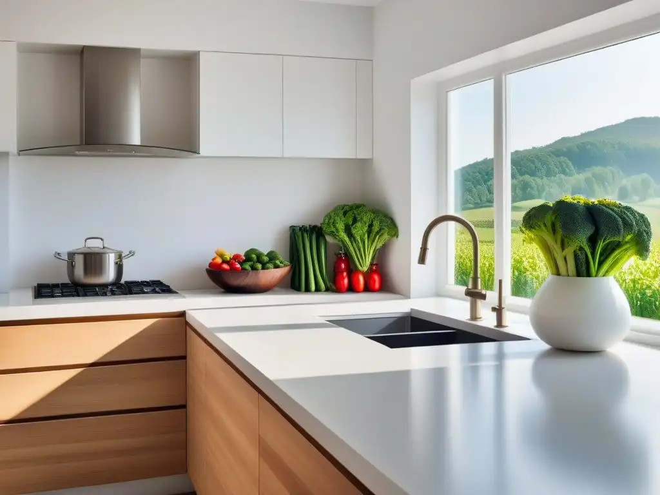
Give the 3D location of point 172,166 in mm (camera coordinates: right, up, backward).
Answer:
(-835, 429, -3738)

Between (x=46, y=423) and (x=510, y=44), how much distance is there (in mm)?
2392

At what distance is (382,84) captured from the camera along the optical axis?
12.2ft

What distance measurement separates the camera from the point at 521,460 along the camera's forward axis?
1.05 m

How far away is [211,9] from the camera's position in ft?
11.6

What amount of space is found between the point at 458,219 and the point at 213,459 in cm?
121

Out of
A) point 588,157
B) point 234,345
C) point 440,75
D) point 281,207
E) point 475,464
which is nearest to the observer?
point 475,464

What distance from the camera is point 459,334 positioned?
2605 millimetres

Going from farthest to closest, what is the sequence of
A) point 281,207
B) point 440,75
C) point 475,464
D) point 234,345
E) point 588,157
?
1. point 281,207
2. point 440,75
3. point 588,157
4. point 234,345
5. point 475,464

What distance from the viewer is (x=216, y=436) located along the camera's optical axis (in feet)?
7.82

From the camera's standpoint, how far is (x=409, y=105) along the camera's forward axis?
3445 millimetres

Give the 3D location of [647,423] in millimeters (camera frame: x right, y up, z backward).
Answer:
(565, -314, -1255)

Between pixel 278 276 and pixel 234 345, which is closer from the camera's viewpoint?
pixel 234 345

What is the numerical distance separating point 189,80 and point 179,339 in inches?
58.2

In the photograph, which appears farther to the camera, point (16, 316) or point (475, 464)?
point (16, 316)

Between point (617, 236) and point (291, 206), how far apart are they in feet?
7.62

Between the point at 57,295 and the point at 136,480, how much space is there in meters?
0.89

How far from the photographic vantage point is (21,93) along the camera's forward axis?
3482 mm

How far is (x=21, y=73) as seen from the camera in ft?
11.4

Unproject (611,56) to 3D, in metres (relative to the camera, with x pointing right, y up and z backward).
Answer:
(0.97, 0.66, -2.42)

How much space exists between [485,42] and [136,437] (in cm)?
221

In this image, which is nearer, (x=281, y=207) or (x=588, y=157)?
(x=588, y=157)

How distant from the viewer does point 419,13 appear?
10.8ft
